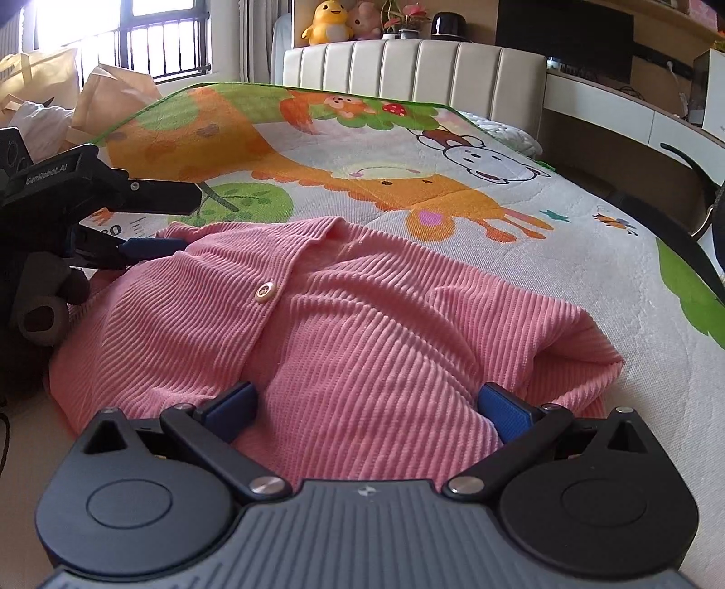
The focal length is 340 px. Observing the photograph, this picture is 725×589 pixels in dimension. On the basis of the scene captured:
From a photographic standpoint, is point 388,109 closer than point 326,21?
Yes

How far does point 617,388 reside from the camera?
0.156 m

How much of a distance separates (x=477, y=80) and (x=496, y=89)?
89 mm

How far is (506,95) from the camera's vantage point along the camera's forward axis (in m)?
1.015

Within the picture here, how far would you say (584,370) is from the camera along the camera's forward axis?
5.25 inches

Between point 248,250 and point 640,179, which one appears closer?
point 248,250

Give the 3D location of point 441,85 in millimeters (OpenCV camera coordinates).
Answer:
(301, -956, 1186)

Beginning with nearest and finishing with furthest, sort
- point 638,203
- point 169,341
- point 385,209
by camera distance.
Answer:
point 169,341 → point 385,209 → point 638,203

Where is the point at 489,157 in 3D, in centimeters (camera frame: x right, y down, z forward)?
(20.1, -25.9, 50.5)

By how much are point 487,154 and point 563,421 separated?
0.547 meters

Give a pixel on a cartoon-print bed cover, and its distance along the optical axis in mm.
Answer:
[408,182], 377 mm

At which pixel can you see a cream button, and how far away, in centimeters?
(265, 289), 13.7 centimeters

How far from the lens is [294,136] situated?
438 millimetres

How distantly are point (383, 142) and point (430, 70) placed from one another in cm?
109.0

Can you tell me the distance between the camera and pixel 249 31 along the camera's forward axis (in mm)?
1859

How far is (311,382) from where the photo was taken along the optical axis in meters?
0.116

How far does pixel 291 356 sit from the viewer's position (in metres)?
0.124

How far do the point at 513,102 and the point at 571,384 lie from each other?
4.187 feet

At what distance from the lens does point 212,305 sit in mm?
134

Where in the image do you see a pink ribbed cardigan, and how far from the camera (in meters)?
[370,318], 0.127 meters

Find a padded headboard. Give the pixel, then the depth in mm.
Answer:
(408, 63), 1254 mm
